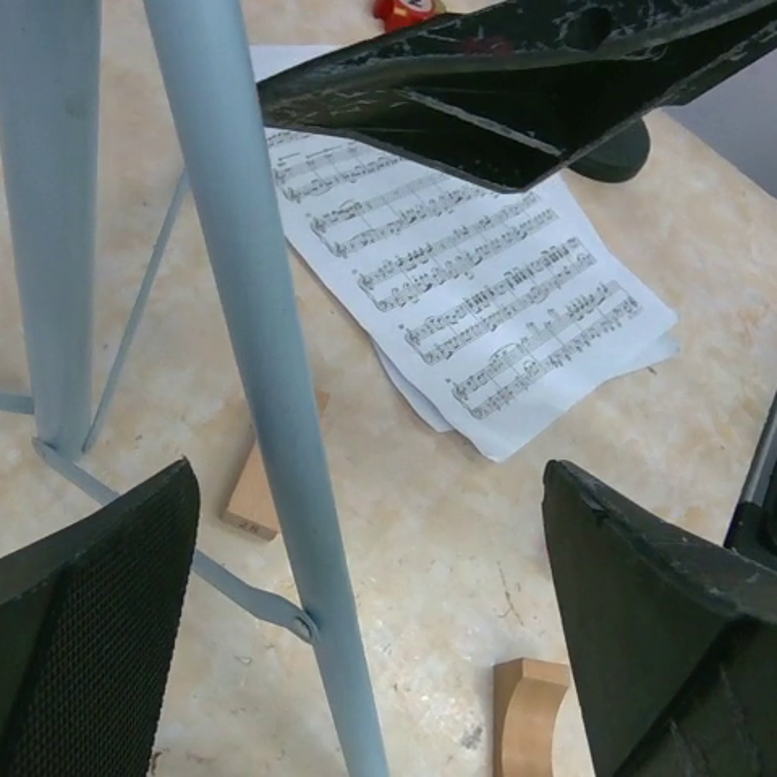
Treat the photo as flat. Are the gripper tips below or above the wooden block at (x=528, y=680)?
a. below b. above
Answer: b
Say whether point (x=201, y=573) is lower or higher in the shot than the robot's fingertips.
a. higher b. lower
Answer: b
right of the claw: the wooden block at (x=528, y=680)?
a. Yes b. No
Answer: a
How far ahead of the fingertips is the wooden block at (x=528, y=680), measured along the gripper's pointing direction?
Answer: 1.7 cm.
